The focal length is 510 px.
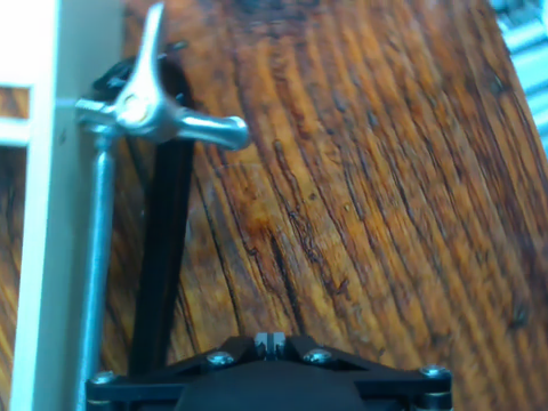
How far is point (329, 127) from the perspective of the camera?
0.464 metres

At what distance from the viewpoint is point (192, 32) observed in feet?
1.470

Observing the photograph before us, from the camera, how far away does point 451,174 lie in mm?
477

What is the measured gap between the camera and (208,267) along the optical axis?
461 millimetres

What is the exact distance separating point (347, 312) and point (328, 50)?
23.8cm

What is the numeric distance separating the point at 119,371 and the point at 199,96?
0.821 feet

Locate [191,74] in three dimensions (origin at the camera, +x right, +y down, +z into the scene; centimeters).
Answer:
(-7.2, -11.4, 45.0)

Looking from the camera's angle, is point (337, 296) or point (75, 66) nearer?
point (75, 66)

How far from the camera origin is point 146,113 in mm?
273

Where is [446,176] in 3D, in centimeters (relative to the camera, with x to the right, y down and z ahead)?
(16.0, -2.7, 47.7)

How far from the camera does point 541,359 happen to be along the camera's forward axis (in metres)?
0.496

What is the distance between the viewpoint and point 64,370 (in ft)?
1.083

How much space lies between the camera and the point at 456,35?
18.51 inches

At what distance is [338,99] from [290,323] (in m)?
0.208

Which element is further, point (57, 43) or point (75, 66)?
point (75, 66)

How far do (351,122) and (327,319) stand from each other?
18.1cm

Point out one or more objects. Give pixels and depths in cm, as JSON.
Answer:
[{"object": "tap", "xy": [162, 240], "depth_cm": 42.1}, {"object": "lever", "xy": [155, 105], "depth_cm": 27.4}]

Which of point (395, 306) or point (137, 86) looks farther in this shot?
point (395, 306)
